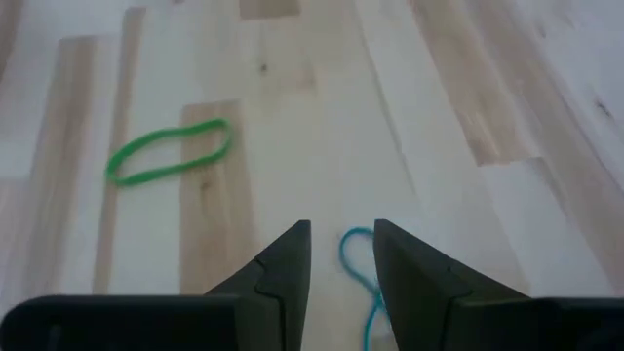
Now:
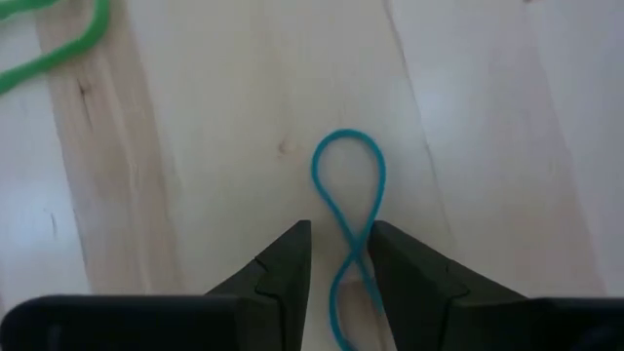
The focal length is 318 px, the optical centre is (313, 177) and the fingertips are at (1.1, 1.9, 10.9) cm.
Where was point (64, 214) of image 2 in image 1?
[172, 267]
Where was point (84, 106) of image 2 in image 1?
[202, 195]
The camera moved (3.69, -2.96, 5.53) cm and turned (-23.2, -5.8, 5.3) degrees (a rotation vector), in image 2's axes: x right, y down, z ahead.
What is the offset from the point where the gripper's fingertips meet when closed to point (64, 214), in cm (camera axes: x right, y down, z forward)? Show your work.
Match in image 1: (172, 267)
Lens distortion: small
Without the rotation = (172, 267) rotated by (23.2, 5.8, -5.3) degrees = (216, 145)
Shift in x = 216 - 64 = 152 px
Pixels from centre = 216 - 313 = -97 px
Depth = (focal length * move right - pixels from centre * move ahead) / shift = (318 * 3.69 - (-97) * 5.53) / 152 = (1173.42 - (-536.41)) / 152 = 1709.83 / 152 = 11.2 cm
Right of the camera = (x - centre x) * depth / focal length = (64 - 313) * 11.2 / 318 = -8.8 cm
Down from the camera = (y - centre y) * depth / focal length = (214 - 177) * 11.2 / 318 = 1.3 cm
From the fingertips = (right, down, depth) - fingertips = (-8.8, 1.3, 11.2) - (1.1, 1.9, 10.9) = (-9.9, -0.6, 0.3) cm
If I closed now, would that point be between the fingertips? no
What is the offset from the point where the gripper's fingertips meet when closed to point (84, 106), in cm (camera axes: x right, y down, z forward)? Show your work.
Match in image 1: (202, 195)
Lens distortion: small
Without the rotation = (202, 195) rotated by (23.2, 5.8, -5.3) degrees = (228, 72)
Shift in x = 228 - 84 = 144 px
Pixels from centre = 228 - 313 = -85 px
Depth = (focal length * move right - pixels from centre * move ahead) / shift = (318 * 3.69 - (-85) * 5.53) / 144 = (1173.42 - (-470.05)) / 144 = 1643.47 / 144 = 11.4 cm
Right of the camera = (x - centre x) * depth / focal length = (84 - 313) * 11.4 / 318 = -8.2 cm
Down from the camera = (y - centre y) * depth / focal length = (106 - 177) * 11.4 / 318 = -2.5 cm
From the fingertips = (right, down, depth) - fingertips = (-8.2, -2.5, 11.4) - (1.1, 1.9, 10.9) = (-9.3, -4.4, 0.5) cm
If I closed now, would that point be between the fingertips? no
